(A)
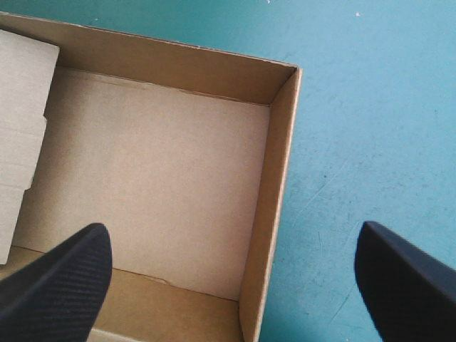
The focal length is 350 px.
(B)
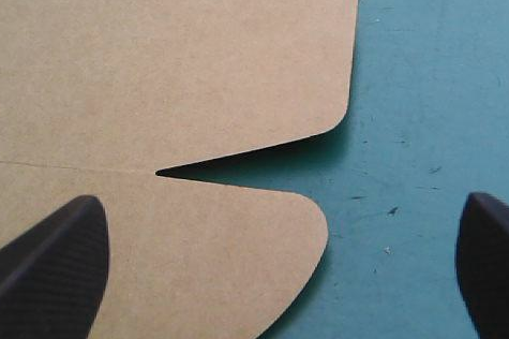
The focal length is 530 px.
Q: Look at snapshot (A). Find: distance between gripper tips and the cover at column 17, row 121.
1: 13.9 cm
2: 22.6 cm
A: 2
